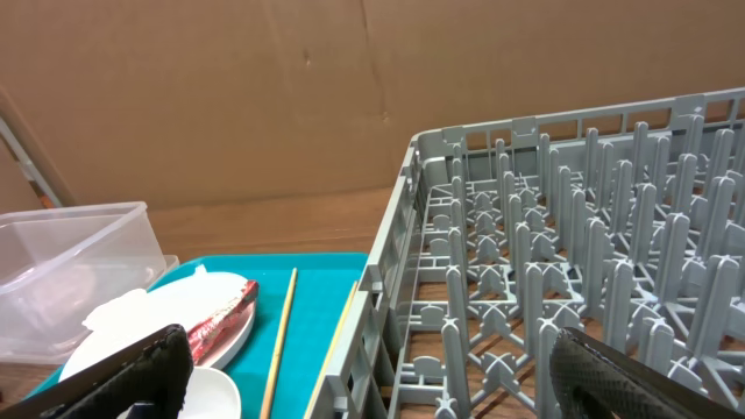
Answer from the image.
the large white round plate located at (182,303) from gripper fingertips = 0.410 meters
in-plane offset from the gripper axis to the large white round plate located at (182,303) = left: 0.218 meters; down: 0.209 meters
